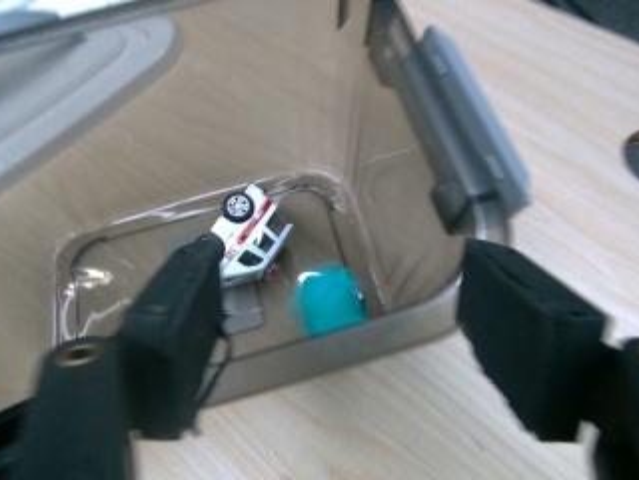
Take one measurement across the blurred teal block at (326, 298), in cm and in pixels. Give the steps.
Real size ≈ 3.9 cm
Opposite edges: (295, 309), (360, 288)
Size in pixels = √((360 − 295)² + (309 − 288)²) = 68 px
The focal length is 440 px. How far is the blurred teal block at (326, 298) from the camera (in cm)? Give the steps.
Distance = focal length × real size ÷ size in pixels = 440 × 3.9 ÷ 68 = 25.2 cm
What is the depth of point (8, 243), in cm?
29.0
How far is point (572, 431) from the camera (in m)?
0.072
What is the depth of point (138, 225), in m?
0.284
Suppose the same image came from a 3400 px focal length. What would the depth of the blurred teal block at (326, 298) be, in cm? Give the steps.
Distance = focal length × real size ÷ size in pixels = 3400 × 3.9 ÷ 68 = 195.0 cm
